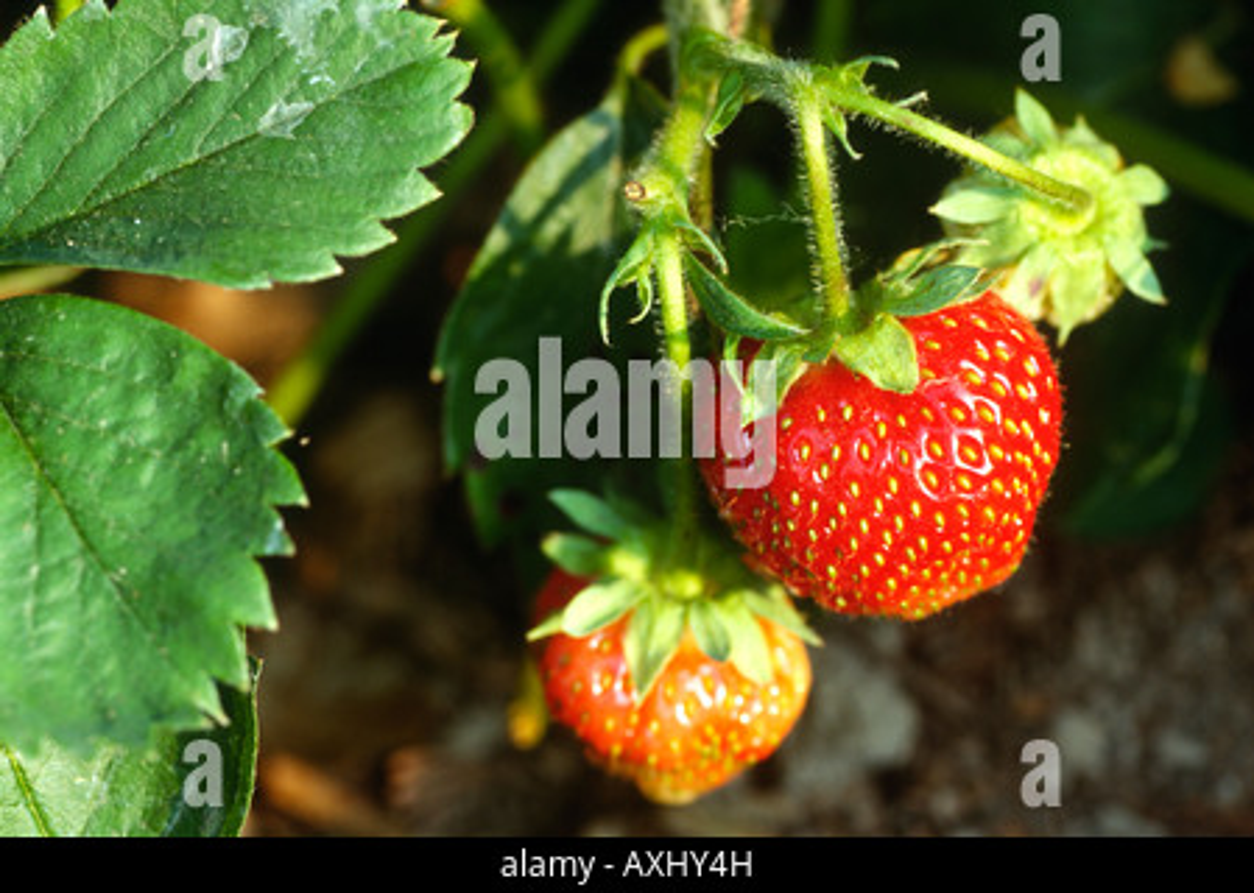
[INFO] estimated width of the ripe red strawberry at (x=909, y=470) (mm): 31
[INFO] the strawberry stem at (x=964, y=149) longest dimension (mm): 25
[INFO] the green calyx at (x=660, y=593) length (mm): 28
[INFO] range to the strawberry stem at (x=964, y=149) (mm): 208
